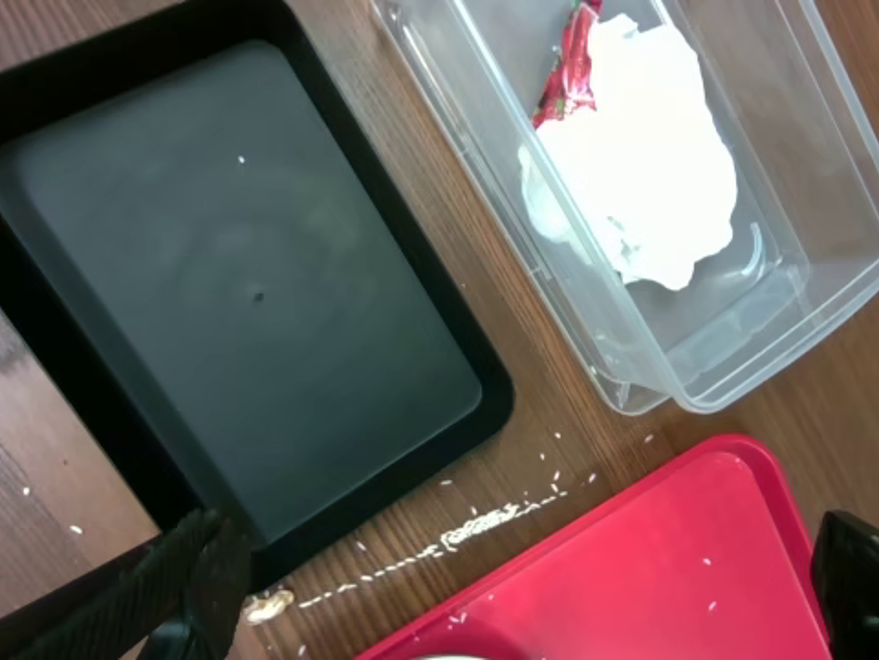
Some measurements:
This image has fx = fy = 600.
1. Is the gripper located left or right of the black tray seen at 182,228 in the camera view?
Right
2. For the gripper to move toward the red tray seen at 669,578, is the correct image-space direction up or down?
Down
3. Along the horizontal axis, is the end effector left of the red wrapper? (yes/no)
Yes
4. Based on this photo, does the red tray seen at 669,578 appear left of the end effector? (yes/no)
No
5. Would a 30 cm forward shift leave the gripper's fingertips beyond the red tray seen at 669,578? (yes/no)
Yes
